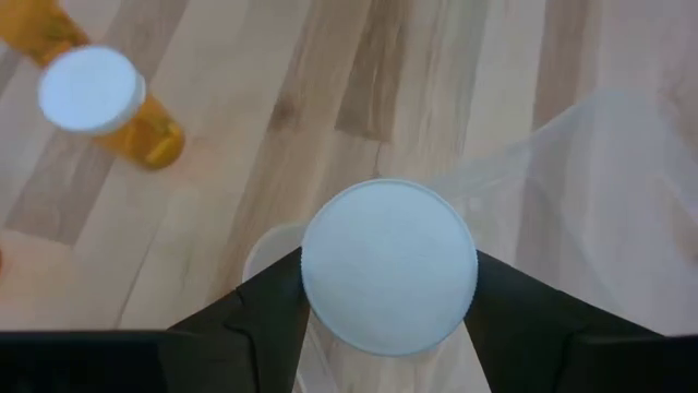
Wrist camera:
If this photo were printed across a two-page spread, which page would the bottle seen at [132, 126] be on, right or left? left
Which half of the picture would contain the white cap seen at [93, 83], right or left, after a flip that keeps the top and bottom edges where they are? right
